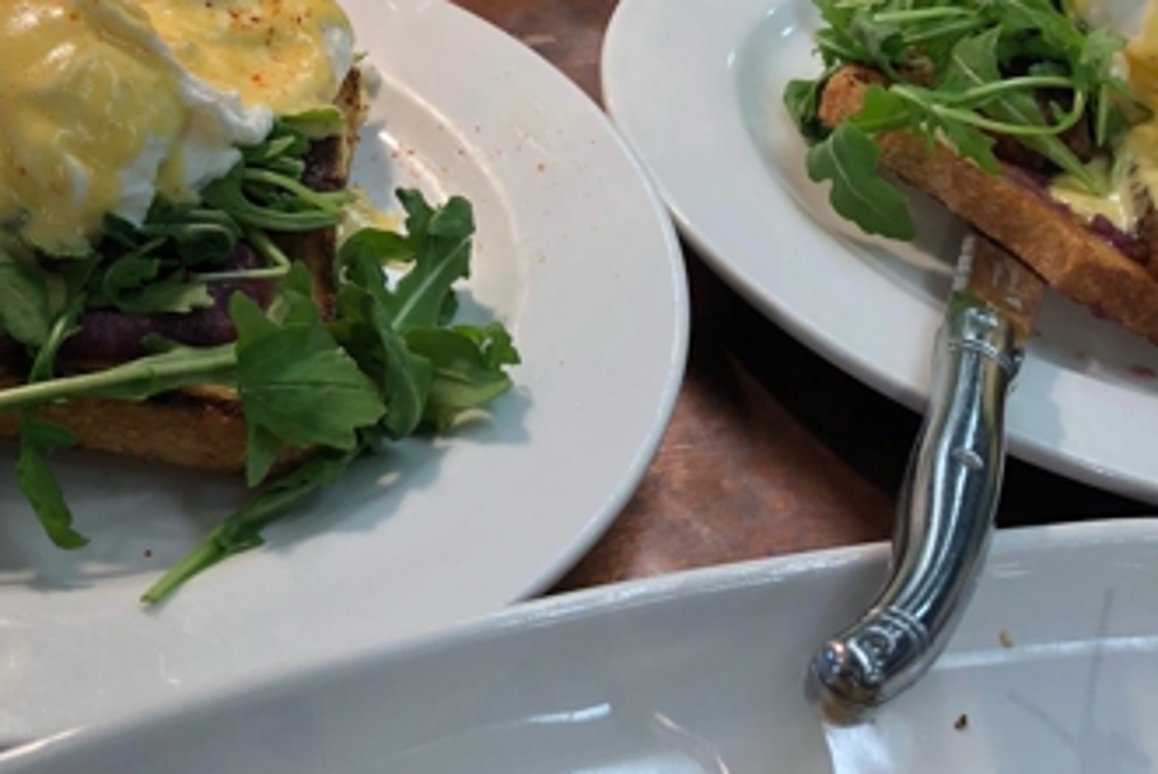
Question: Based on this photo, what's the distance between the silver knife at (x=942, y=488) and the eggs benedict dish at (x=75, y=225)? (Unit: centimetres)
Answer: I get 19.4 centimeters.

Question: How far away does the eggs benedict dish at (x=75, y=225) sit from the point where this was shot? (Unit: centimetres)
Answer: Depth: 52.1 centimeters.

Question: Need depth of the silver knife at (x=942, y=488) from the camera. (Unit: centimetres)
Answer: 48.7 centimeters, roughly.

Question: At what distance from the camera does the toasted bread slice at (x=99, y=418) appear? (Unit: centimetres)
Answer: The depth is 52.3 centimeters.

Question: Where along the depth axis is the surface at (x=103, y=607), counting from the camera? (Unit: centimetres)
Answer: I'd estimate 47.7 centimeters.

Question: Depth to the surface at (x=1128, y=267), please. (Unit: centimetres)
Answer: Its depth is about 58.3 centimeters.

